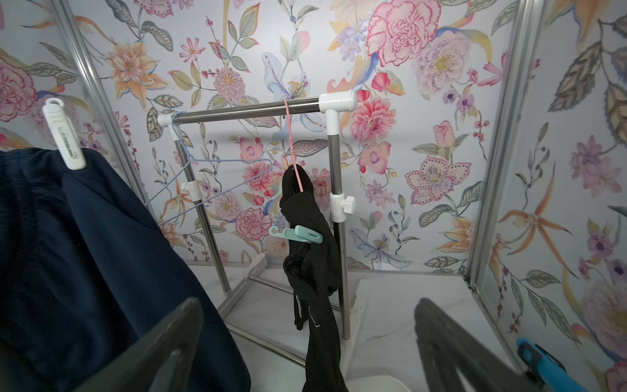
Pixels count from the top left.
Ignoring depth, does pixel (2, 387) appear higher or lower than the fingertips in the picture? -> lower
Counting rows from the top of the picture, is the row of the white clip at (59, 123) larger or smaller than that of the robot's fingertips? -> smaller
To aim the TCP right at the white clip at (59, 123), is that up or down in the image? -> up
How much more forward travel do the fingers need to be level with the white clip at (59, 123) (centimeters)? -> approximately 14.5 centimeters
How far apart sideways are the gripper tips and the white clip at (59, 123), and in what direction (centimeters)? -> 23.4 centimeters left
